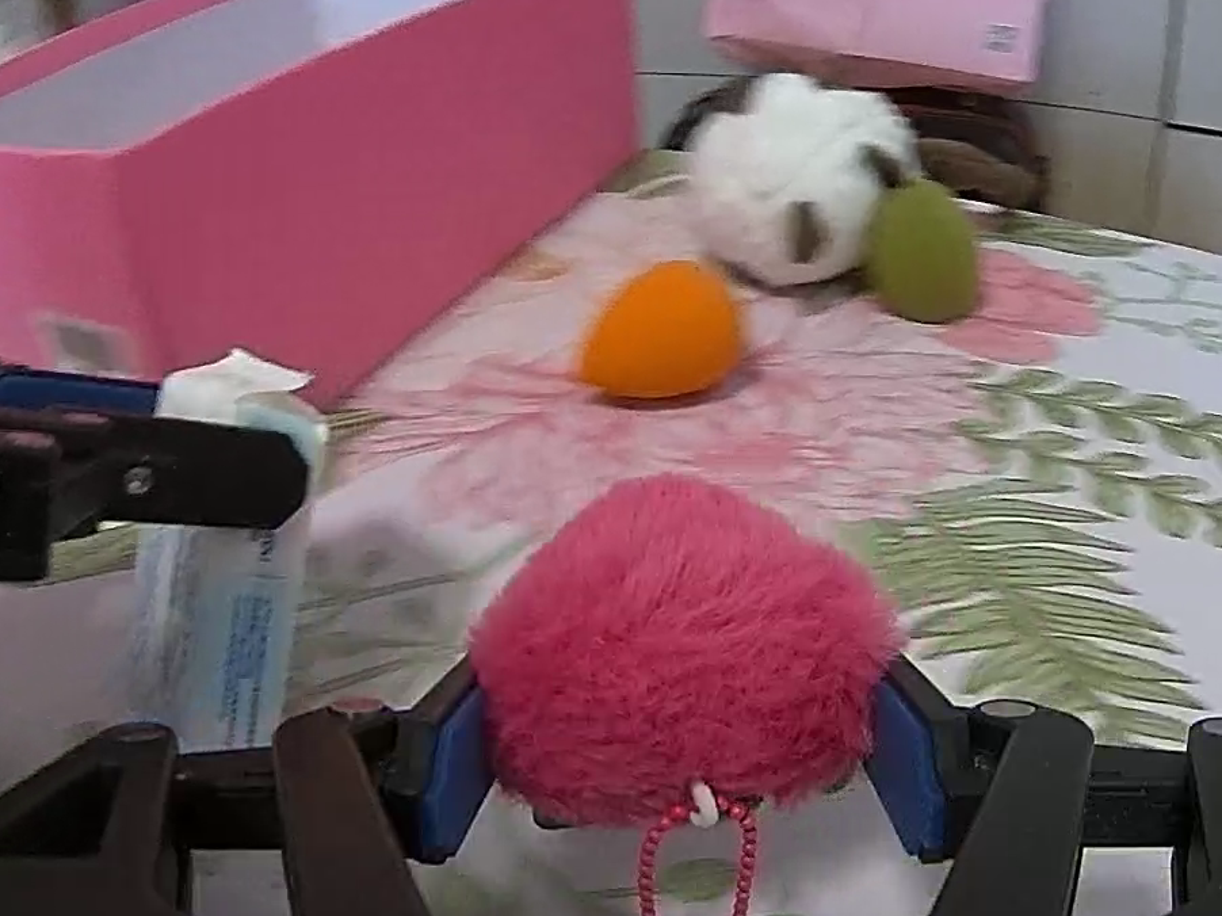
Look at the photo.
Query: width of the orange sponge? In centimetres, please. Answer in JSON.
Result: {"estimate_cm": 4.6}
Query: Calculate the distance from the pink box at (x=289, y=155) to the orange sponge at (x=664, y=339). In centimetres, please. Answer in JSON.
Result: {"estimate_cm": 12.2}
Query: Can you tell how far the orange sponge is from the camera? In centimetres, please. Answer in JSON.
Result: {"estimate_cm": 29.1}
